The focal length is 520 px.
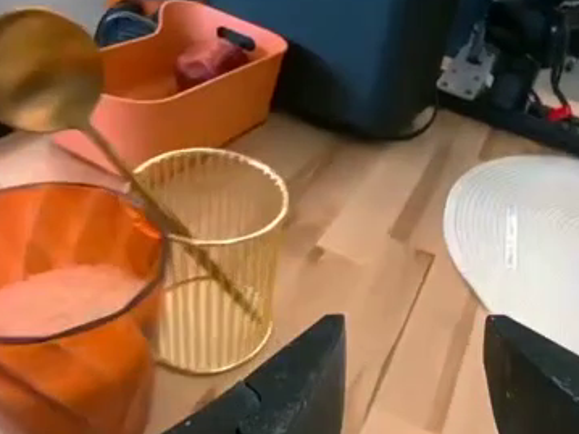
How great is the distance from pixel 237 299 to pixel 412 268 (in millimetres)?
169

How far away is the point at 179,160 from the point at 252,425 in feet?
0.812

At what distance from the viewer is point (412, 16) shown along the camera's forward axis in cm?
45.3

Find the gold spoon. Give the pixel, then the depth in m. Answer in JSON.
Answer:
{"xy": [39, 66], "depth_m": 0.229}

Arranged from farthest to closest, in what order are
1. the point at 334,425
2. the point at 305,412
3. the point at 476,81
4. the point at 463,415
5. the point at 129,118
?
the point at 476,81, the point at 129,118, the point at 463,415, the point at 334,425, the point at 305,412

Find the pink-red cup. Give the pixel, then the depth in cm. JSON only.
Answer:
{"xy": [31, 308], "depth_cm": 23.3}

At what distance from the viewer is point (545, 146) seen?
59.6 centimetres

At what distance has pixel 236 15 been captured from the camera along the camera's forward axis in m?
0.545

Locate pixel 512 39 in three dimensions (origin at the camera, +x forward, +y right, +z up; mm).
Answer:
(571, 252, 202)

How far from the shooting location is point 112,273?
0.253 m

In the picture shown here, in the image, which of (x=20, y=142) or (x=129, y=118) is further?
(x=20, y=142)

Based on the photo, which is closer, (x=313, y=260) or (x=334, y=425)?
(x=334, y=425)

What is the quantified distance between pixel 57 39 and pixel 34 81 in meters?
0.019

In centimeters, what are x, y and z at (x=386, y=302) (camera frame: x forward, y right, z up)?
(36.3, 6.9, -6.1)

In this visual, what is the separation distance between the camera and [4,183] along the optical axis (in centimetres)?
42.6

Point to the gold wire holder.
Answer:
(223,257)

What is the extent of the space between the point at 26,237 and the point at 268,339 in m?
0.147

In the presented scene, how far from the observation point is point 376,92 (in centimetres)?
48.8

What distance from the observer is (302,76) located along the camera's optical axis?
1.711 ft

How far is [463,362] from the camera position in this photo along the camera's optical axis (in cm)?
32.6
